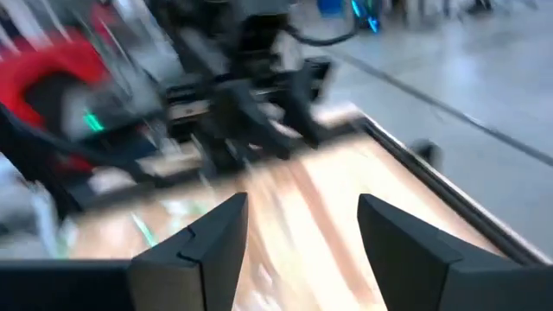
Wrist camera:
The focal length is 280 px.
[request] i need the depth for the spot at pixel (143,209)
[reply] 61.5 cm.
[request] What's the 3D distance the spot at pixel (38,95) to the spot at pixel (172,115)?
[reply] 147.7 cm.
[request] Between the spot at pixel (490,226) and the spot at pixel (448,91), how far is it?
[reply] 266.9 cm.
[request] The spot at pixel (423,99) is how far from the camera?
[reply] 258.2 cm.
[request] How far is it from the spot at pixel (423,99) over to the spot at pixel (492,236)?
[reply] 249.2 cm.
